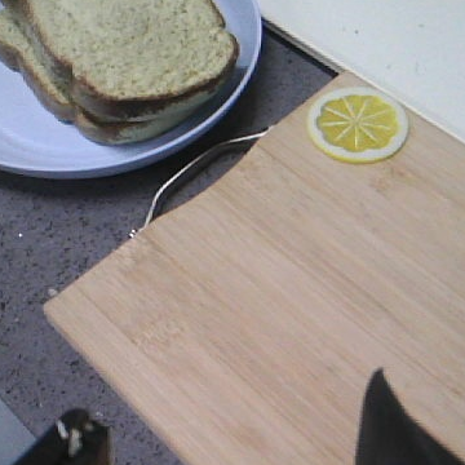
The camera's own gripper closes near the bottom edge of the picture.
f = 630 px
(1) Is the bread @ (134, 52) to the gripper's left or to its right? Tell me briefly.
Solution: Left, that's it.
(2) In the wrist cam, what up/down offset separates the end effector's pointing axis from the bread @ (134, 52)? No need to be exact. Tell me briefly.
Solution: A correction of 6 cm up.
(3) Quick check: fingertips to the bread @ (134, 52), along the approach axis, how far? No need to be exact. Tell me briefly.
Solution: Something like 28 cm.
(4) How far away is the wooden cutting board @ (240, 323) from the hand's fingertips? No need to be exact. Tell me briefly.
Solution: The wooden cutting board is 20 cm away.
